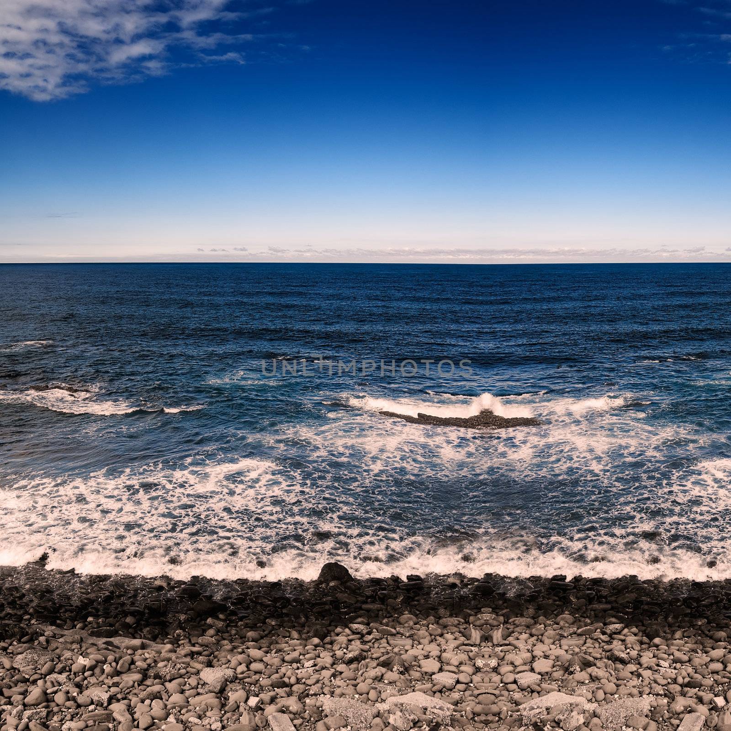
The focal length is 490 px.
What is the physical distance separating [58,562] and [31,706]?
669 centimetres

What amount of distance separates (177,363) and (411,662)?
38.1 m

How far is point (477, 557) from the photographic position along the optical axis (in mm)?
15945

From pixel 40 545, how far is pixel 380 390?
922 inches

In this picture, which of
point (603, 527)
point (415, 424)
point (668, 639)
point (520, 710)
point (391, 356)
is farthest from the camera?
point (391, 356)

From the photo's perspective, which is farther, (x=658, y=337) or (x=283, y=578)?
(x=658, y=337)

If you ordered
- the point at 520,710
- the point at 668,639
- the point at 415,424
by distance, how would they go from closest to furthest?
the point at 520,710, the point at 668,639, the point at 415,424

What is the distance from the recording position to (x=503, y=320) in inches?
2795

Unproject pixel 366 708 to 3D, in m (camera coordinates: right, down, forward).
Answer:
(0.02, 6.82, 9.73)

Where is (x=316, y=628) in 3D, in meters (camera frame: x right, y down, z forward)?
(-1.23, 6.66, 12.40)

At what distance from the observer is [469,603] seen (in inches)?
534

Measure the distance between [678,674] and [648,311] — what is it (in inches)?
3095

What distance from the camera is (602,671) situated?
10586 mm

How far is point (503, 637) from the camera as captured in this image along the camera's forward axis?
11969 mm

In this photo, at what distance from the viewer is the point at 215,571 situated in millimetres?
15273

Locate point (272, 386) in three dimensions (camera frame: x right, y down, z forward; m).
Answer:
(-6.97, 1.57, 36.88)

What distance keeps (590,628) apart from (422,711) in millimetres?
5133

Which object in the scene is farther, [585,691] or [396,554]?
[396,554]

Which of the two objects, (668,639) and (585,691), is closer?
(585,691)

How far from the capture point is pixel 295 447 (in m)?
25.6

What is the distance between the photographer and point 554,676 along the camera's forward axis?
10.5 meters

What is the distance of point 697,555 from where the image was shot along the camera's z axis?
1577 cm

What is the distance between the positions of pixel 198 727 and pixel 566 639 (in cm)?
842
